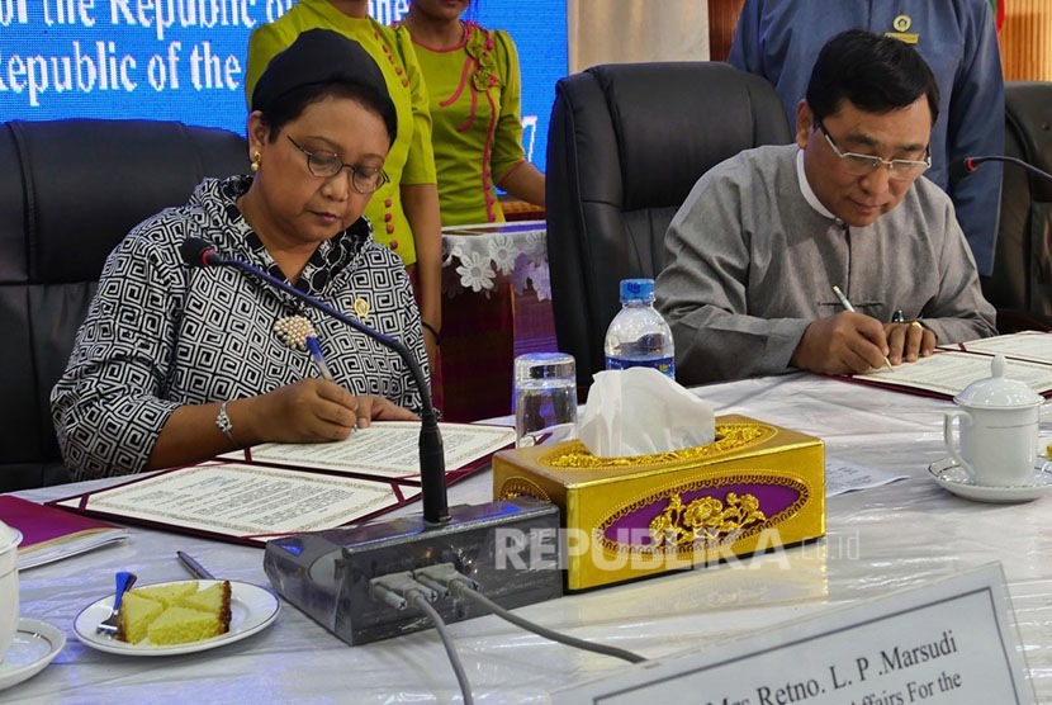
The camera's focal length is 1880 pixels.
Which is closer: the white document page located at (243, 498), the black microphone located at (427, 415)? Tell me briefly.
The black microphone.
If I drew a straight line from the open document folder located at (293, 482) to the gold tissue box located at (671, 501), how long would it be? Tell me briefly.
~52 centimeters
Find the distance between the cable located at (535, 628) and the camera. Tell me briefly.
The camera is 141 centimeters from the cable located at (535, 628).
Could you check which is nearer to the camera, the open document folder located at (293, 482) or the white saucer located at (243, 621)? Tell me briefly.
The white saucer is the nearer one.
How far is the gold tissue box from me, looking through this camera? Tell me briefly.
Roughly 159 centimeters from the viewpoint.
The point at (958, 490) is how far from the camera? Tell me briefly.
About 183 centimeters from the camera.
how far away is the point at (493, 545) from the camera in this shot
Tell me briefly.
Somewhere near 153 centimeters.
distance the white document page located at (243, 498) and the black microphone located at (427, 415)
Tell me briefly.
About 39 centimeters.
